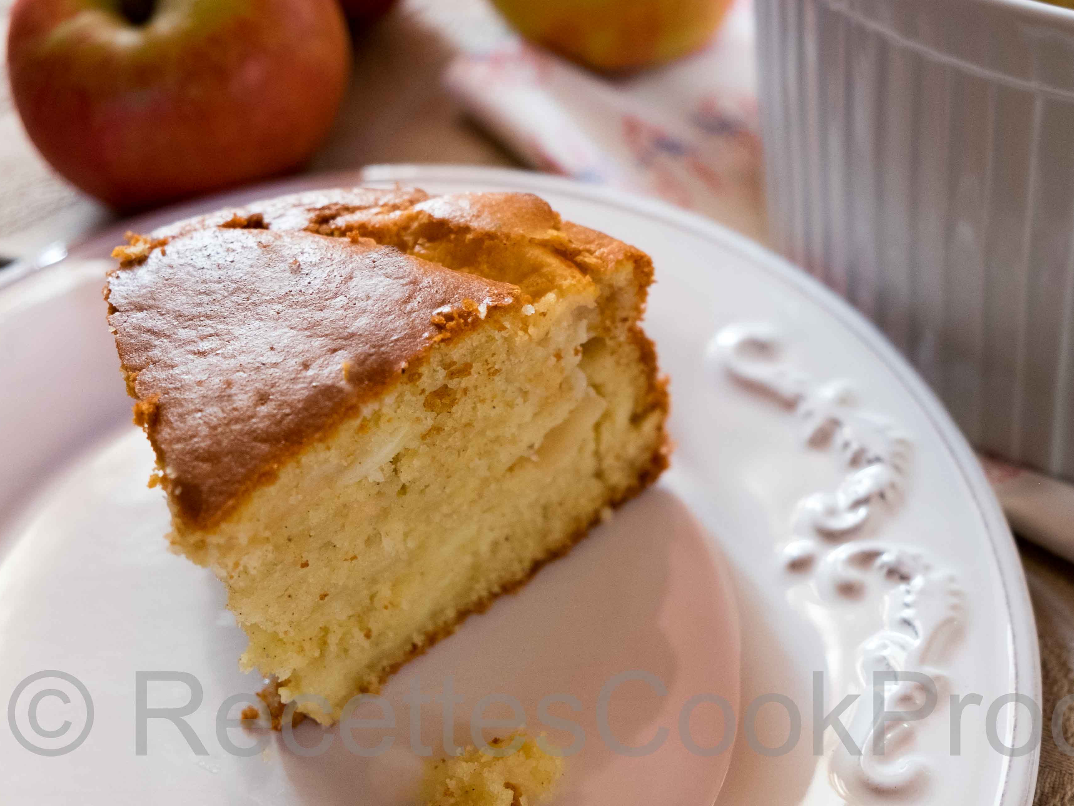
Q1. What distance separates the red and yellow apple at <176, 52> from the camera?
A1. About 426 mm from the camera.

